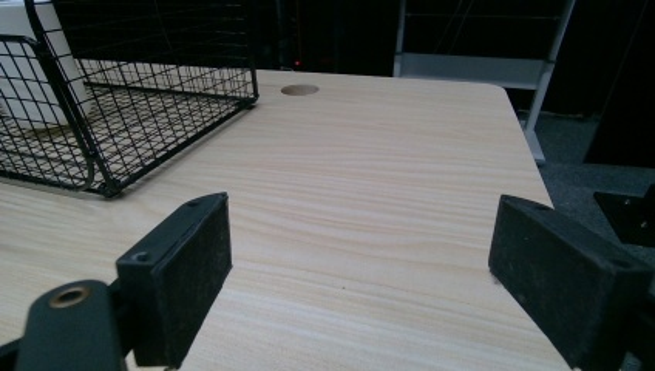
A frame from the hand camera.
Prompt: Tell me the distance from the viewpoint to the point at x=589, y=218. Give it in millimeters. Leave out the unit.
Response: 1264

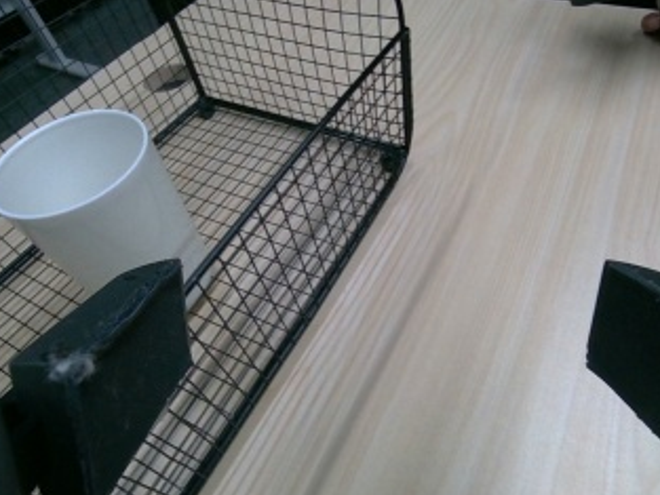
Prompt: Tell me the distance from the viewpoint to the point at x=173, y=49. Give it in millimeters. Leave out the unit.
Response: 496

